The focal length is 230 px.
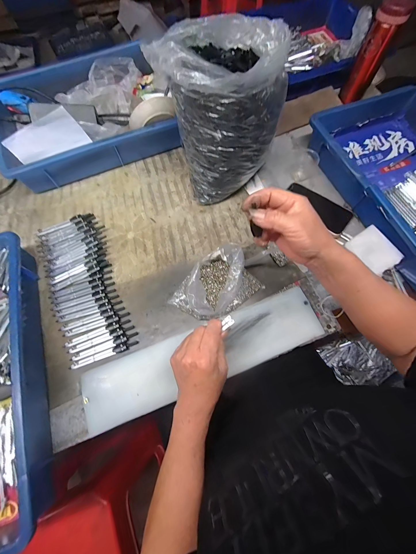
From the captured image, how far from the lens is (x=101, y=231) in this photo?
1.514ft

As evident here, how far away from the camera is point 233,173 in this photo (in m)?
0.428

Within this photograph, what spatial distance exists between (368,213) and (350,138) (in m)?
0.238

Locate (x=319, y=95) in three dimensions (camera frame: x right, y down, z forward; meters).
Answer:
(0.276, -0.452, 0.561)

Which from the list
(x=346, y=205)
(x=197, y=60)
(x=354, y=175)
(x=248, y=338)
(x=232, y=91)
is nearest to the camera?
(x=197, y=60)

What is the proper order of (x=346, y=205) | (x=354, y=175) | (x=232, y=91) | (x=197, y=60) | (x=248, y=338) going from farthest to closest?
(x=346, y=205) → (x=354, y=175) → (x=248, y=338) → (x=232, y=91) → (x=197, y=60)

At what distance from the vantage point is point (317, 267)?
0.285 metres

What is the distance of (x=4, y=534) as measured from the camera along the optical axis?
0.289m

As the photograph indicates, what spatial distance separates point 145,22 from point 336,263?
2182 mm

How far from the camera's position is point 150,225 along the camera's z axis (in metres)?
0.477

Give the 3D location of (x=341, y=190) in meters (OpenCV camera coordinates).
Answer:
(0.287, -0.185, 0.484)

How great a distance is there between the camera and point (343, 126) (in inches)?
20.83

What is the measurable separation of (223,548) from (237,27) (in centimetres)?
63.7

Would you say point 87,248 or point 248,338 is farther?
point 87,248

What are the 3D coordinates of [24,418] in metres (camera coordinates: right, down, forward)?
(-0.237, 0.184, 0.292)

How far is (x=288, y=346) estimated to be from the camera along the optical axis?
0.383 metres

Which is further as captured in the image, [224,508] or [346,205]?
[346,205]

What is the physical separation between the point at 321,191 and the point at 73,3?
218.4cm

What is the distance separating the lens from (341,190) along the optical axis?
484 mm

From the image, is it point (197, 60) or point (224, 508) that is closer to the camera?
point (224, 508)

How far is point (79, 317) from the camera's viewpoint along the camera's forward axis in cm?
40.1

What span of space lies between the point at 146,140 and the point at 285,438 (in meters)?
0.581

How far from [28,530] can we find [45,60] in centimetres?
239.9
